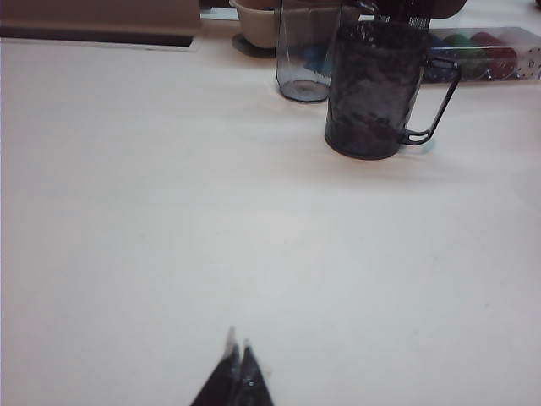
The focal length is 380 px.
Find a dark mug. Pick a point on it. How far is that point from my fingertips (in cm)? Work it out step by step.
Where the fingertips would meet: at (239, 351), depth ≈ 9.6 cm
Dark mug: at (382, 58), depth ≈ 29.0 cm
Forward = object depth - fingertip depth = 29.0 - 9.6 = 19.4 cm
Right of the fingertips ≈ 8.9 cm
Down from the fingertips ≈ -14.4 cm
Straight-line distance = sqrt(forward^2 + right^2 + down^2) = sqrt(19.4^2 + 8.9^2 + (-14.4)^2) = 25.7 cm
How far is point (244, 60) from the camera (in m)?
0.521
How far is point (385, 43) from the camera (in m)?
0.350
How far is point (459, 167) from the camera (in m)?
0.345
